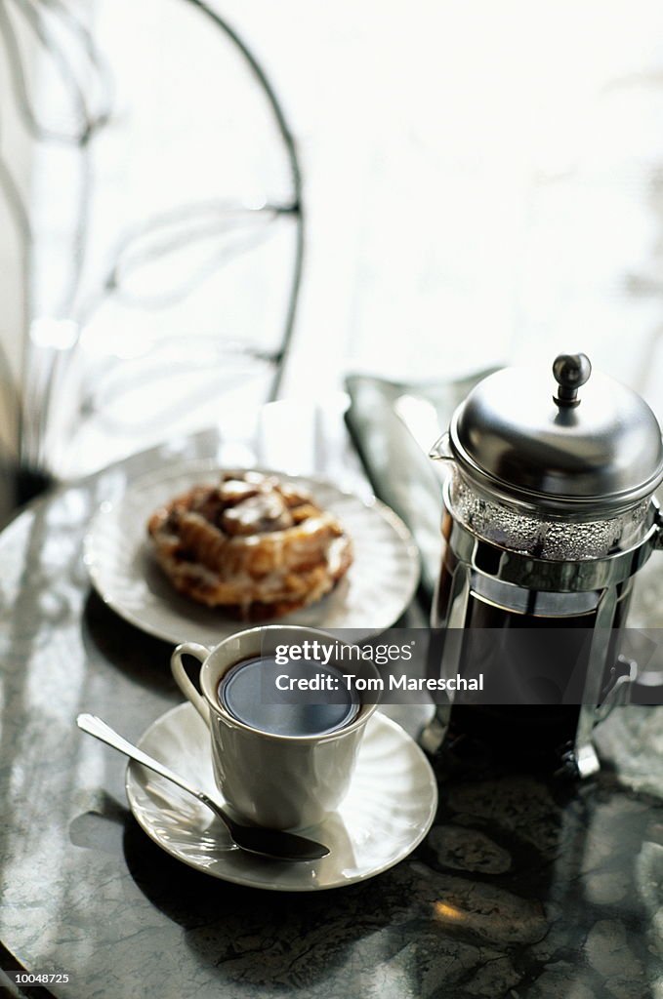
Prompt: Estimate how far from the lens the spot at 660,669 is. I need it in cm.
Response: Estimated at 90.7 cm.

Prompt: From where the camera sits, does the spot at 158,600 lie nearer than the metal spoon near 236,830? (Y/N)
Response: N

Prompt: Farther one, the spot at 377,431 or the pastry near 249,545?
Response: The more distant is the spot at 377,431.

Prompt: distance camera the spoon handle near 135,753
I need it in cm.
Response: Looks like 81.7 cm.

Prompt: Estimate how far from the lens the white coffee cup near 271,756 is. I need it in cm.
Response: Maybe 76.8 cm.

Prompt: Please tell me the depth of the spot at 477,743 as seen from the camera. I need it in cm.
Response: Roughly 87.9 cm.

